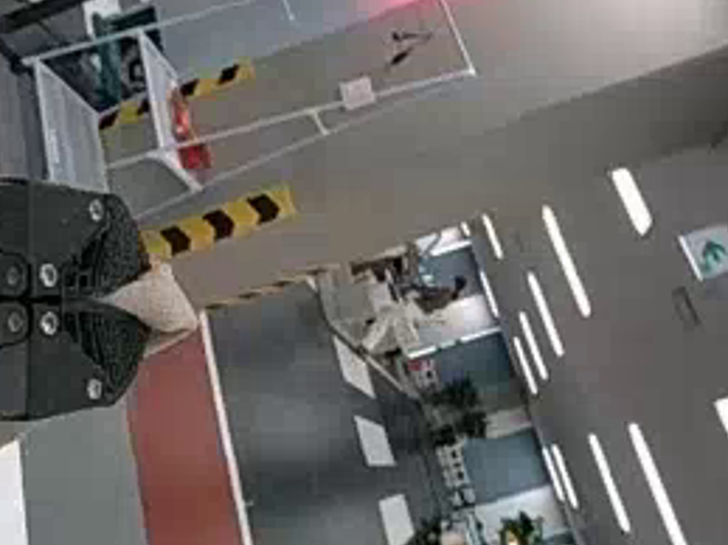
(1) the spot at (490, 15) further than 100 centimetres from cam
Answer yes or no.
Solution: Yes.
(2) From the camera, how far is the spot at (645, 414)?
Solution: 546.0 centimetres.
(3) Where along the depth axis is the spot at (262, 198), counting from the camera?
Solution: 238.1 centimetres.
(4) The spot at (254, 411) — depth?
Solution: 360.1 centimetres.
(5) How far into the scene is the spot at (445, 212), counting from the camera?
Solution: 282.4 centimetres.
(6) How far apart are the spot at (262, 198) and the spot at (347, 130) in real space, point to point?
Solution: 41.9 centimetres.
